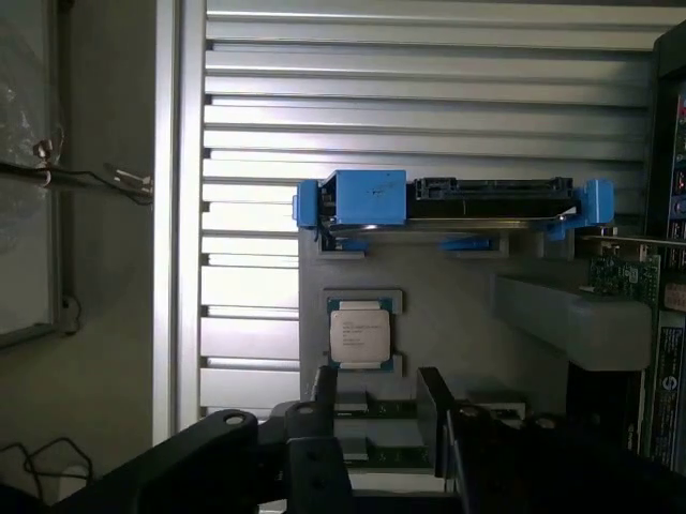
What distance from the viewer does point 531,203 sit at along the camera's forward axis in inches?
6.29

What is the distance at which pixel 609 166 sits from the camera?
12.19 inches

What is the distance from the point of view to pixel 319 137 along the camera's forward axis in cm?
31.3

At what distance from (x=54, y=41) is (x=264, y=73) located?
1104mm

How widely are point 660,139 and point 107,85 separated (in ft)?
4.086

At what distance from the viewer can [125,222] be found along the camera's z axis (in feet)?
3.744

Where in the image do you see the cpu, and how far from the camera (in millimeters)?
(359, 333), 297 millimeters

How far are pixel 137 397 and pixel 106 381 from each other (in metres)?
0.099

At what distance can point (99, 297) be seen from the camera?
1.160 metres

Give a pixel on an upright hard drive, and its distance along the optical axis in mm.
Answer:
[449,202], 160 mm

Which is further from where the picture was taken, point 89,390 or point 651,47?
point 89,390

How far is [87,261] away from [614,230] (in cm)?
125.1

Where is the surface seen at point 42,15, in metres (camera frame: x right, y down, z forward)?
(-0.746, -0.614, 1.039)

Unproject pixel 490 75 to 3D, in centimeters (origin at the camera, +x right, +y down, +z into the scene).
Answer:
(10.9, -13.7, 30.8)

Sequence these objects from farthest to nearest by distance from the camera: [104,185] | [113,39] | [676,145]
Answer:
[113,39] > [104,185] > [676,145]

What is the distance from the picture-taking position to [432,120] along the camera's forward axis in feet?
1.021

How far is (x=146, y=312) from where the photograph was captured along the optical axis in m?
1.157

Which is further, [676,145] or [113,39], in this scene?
[113,39]

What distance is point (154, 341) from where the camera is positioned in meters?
0.321
